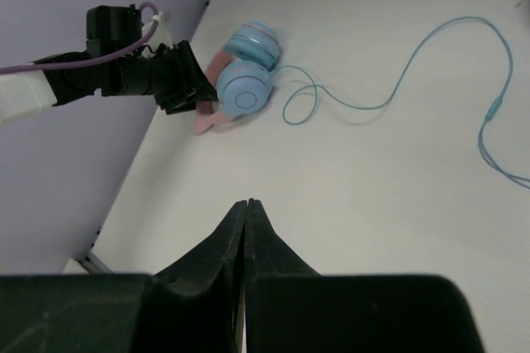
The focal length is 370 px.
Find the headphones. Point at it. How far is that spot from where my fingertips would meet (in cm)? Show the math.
Where the fingertips would meet: at (248, 207), depth ≈ 14.9 cm
Headphones: at (242, 82), depth ≈ 54.0 cm
Ahead = object depth - fingertip depth = 54.0 - 14.9 = 39.1 cm
Right of the fingertips ≈ -2.3 cm
Down from the fingertips ≈ -13.3 cm
Total distance = √(ahead² + right² + down²) = √(39.1² + (-2.3)² + (-13.3)²) = 41.4 cm
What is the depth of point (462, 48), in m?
0.408
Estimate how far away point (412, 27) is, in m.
0.464
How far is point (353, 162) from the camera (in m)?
0.442
